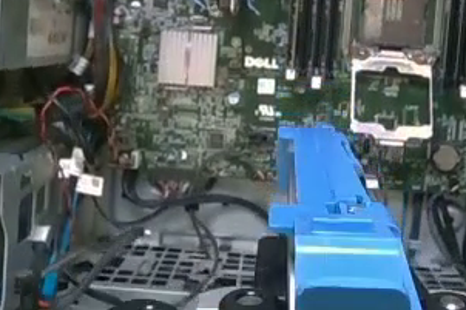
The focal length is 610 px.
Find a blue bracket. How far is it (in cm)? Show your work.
Pixel: (352, 273)
Edge pixels: (294, 283), (408, 263)
Apparent size = √((408 − 294)² + (283 − 263)²) = 116 px
Physical size ≈ 2.1 cm
Depth = focal length × physical size / apparent size = 610 × 2.1 / 116 = 11.0 cm
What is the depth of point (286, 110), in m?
0.49
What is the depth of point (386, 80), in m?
0.49
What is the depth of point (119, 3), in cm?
48.3
